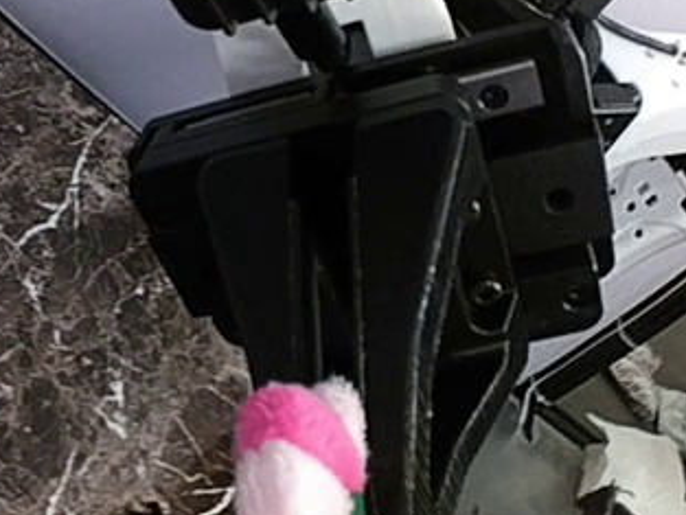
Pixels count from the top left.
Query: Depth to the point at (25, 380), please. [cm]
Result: 44.9 cm
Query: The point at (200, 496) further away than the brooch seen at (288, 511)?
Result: yes
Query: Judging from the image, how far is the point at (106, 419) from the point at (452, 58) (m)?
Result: 0.402 m
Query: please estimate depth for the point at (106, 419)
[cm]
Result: 47.8 cm
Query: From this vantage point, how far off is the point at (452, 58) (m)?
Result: 0.151 m
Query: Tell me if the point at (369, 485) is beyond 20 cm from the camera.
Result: no
